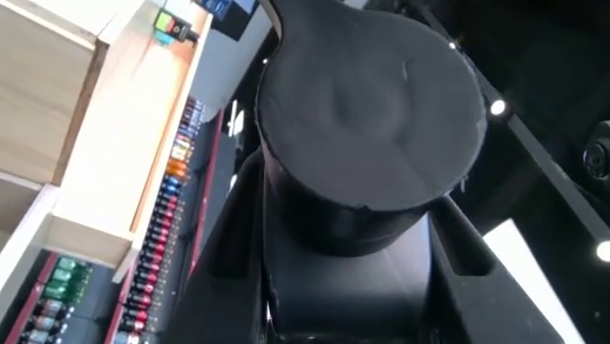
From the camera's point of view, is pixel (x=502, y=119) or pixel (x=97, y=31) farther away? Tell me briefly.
Pixel (x=502, y=119) is the farther one.
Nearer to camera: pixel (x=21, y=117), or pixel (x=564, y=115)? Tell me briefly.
Pixel (x=21, y=117) is the nearer one.
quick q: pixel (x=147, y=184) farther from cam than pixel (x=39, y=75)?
yes
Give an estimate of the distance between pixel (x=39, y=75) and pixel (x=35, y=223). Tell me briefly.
Estimated: 9.5 in.
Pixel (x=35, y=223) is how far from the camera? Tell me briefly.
I'd say 24.0 in.
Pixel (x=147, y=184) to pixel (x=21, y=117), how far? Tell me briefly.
I get 16.7 in.
